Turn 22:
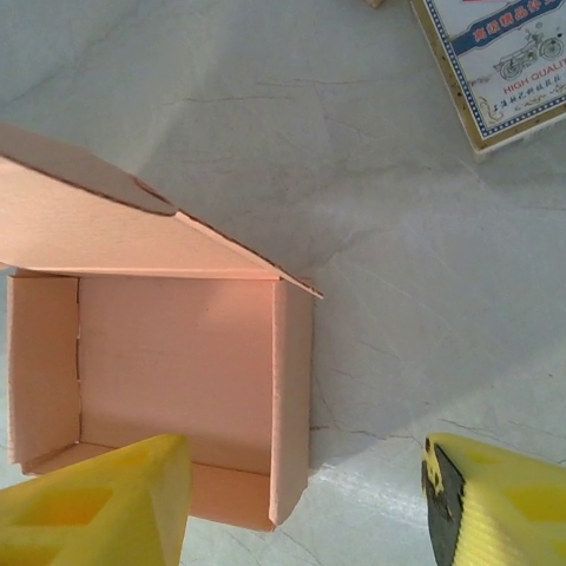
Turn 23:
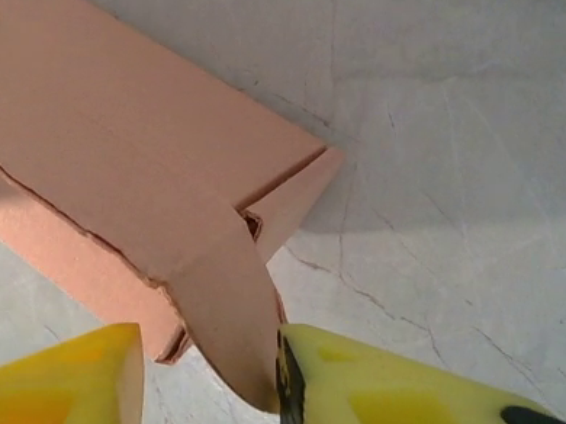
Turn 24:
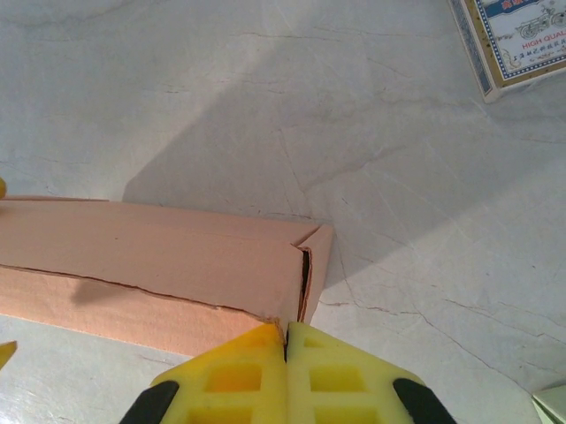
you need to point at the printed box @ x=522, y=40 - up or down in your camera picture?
Up, in the image.
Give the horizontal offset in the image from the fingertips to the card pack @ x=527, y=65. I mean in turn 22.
Roughly 8 cm to the right.
